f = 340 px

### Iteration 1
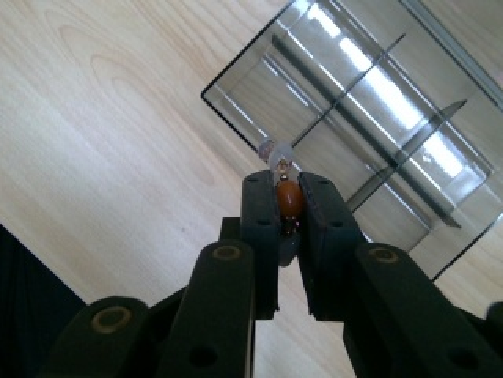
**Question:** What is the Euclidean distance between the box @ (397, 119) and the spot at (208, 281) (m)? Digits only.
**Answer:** 0.219

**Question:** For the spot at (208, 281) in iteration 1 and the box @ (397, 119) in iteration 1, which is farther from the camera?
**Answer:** box @ (397, 119) in iteration 1

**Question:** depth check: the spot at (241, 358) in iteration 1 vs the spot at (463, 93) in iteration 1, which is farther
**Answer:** spot at (463, 93) in iteration 1


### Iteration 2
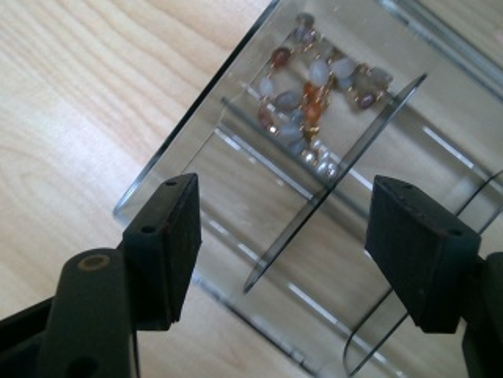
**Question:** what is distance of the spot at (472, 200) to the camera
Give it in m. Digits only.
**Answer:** 0.158

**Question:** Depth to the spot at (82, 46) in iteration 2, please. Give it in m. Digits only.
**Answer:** 0.173

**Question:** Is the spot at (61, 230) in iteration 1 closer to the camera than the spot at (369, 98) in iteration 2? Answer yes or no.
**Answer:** No.

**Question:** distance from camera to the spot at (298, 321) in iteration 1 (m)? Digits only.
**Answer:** 0.259

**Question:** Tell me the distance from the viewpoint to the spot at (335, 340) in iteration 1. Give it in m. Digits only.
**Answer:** 0.260

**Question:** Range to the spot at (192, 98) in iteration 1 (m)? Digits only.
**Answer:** 0.245

